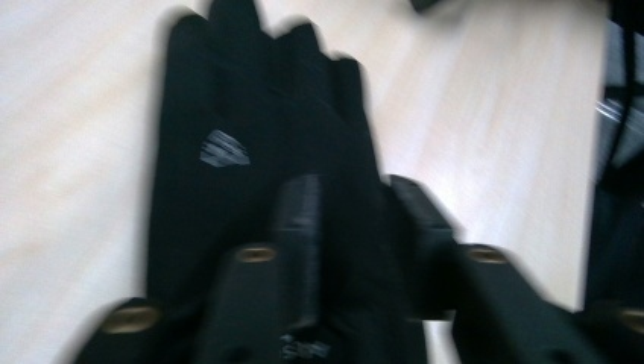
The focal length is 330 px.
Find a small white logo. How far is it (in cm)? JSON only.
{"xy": [224, 153], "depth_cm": 15.7}
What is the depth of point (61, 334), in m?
0.127
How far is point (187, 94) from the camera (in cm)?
16.4
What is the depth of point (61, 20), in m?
0.179
